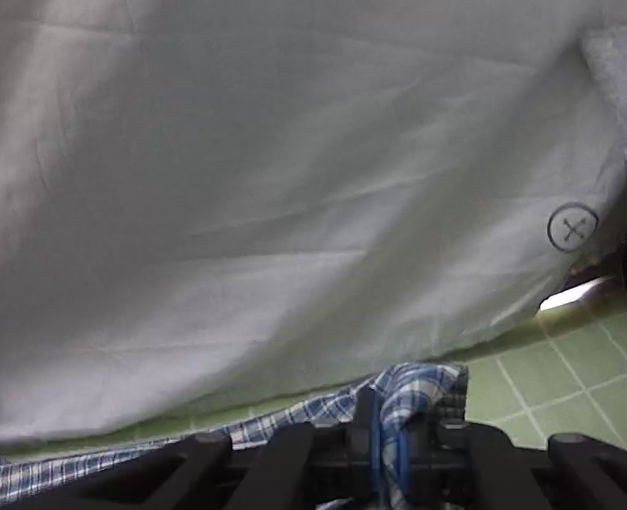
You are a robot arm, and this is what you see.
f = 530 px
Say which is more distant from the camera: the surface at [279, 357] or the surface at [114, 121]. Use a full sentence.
Of the surface at [279, 357] and the surface at [114, 121], the more remote from the camera is the surface at [279, 357].

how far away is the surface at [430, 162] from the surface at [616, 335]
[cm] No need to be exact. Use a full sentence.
The real-world distance between the surface at [616, 335] and the surface at [430, 162] is approximately 18 cm.

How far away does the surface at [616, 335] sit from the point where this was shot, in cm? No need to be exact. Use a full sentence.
Looking through the camera, the surface at [616, 335] is about 30 cm away.

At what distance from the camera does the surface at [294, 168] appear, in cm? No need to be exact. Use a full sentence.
Along the camera's viewing axis, the surface at [294, 168] is 22 cm out.

